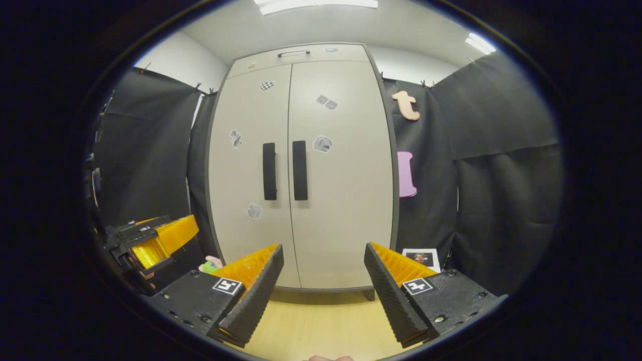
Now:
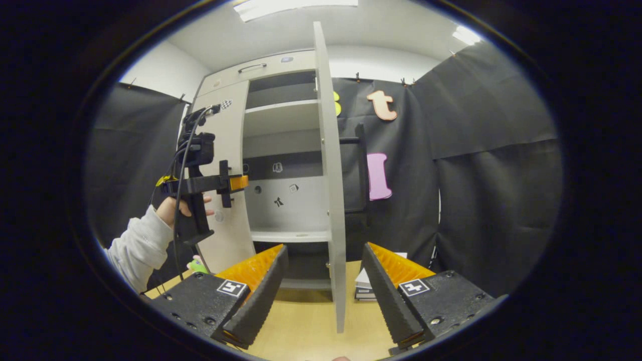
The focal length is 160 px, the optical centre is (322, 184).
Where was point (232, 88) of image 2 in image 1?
[273, 71]
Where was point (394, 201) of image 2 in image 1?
[417, 200]
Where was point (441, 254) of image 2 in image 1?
[457, 253]
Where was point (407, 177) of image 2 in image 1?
[430, 176]
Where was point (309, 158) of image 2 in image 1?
hidden
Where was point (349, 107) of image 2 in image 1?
hidden
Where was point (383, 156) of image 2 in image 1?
[409, 155]
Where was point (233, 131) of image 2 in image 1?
[277, 113]
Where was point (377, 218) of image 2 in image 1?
[403, 216]
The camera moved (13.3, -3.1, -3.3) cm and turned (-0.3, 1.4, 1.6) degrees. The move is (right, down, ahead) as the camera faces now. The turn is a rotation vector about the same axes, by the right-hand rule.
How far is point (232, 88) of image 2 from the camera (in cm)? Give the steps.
Match in image 1: (273, 71)
Lens distortion: too large to triangulate
Estimated depth ≈ 39.8 cm
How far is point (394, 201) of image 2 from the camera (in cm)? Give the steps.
Match in image 1: (417, 200)
Lens distortion: too large to triangulate
Estimated depth ≈ 91.5 cm
